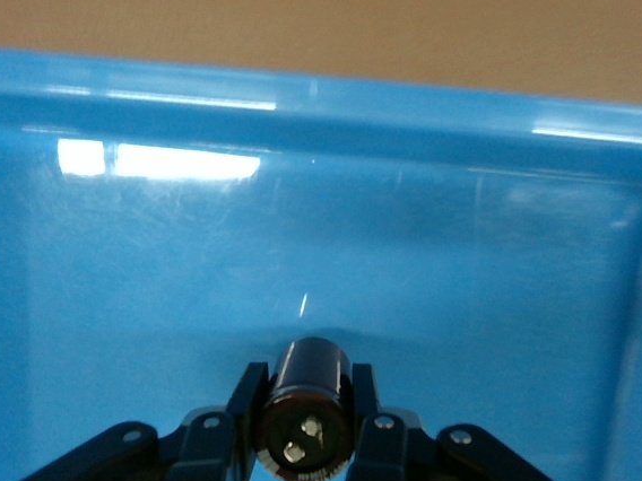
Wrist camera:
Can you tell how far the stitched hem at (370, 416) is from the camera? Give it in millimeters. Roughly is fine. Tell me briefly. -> I can't tell, because I don't see any stitched hem.
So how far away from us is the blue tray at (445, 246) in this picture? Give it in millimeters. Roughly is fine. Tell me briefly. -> Approximately 178 mm.
